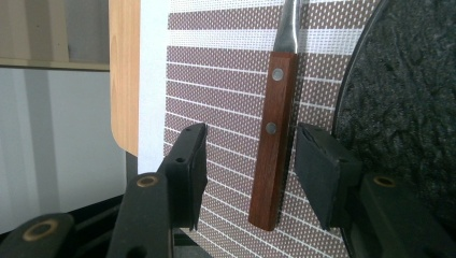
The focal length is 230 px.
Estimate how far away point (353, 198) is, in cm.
6.7
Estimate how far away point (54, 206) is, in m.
1.058
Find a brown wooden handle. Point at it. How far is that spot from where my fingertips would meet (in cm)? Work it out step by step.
Where the fingertips would meet: pixel (248, 144), depth ≈ 11.4 cm
Brown wooden handle: pixel (270, 169), depth ≈ 12.5 cm
Ahead = object depth − fingertip depth = 12.5 − 11.4 = 1.1 cm
Right of the fingertips ≈ 1.3 cm
Down from the fingertips ≈ 1.4 cm
Straight-line distance = √(ahead² + right² + down²) = √(1.1² + 1.3² + 1.4²) = 2.2 cm
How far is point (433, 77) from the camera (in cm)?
7.4
